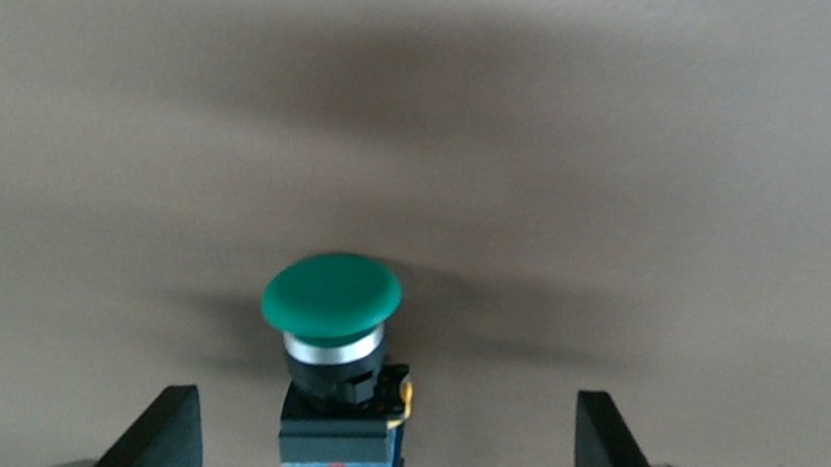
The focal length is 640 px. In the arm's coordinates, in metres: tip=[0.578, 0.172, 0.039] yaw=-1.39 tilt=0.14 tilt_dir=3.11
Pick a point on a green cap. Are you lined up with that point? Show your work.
Green cap: pixel (330, 295)
Where the gripper would land: (405, 321)
Gap right in the picture ≈ -0.020 m
Gap up in the picture ≈ 0.021 m
Picture right, in the arm's axes = (cos(yaw), sin(yaw)) = (cos(-1.39), sin(-1.39)) = (0.180, -0.984)
Picture up, in the arm's axes = (-sin(yaw), cos(yaw)) = (0.984, 0.180)
Move = gap right * picture right + gap up * picture up = -0.020 * (0.180, -0.984) + 0.021 * (0.984, 0.180) = (0.017, 0.023) m
New position = tip + move = (0.578, 0.172) + (0.017, 0.023) = (0.595, 0.195) m
Length of the move = sqrt(0.017^2 + 0.023^2) = 0.029 m
Lined up (within 0.02 m)? 0.029 >= 0.02, so no
